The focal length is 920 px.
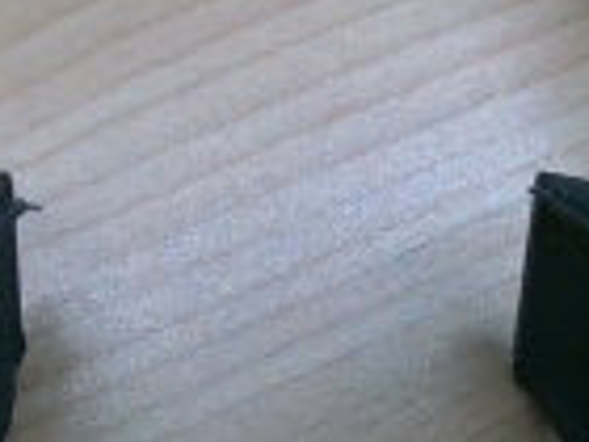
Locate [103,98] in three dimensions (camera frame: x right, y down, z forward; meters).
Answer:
(-0.026, -0.017, 0.123)

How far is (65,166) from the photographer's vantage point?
0.117 m

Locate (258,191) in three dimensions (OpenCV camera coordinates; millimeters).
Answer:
(-5, -4, 118)

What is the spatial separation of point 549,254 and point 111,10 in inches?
2.88

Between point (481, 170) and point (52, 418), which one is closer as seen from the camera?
point (52, 418)

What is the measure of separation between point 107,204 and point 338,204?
3.0cm

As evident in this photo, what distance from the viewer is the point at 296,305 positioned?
0.111m

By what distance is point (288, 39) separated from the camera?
131mm

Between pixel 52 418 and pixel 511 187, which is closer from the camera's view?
pixel 52 418

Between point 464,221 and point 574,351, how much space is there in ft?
0.117

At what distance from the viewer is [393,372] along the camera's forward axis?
109 millimetres

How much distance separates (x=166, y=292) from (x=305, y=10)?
1.93 inches

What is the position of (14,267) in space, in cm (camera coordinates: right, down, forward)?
(-2.8, 0.5, 8.7)

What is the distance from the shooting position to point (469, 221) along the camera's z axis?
0.393 feet

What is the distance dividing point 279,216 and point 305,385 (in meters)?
0.022

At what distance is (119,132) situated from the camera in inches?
4.75

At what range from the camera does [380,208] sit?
0.119 m

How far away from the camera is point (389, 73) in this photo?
130 millimetres

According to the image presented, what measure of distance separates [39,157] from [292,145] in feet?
0.110

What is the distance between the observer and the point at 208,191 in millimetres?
118
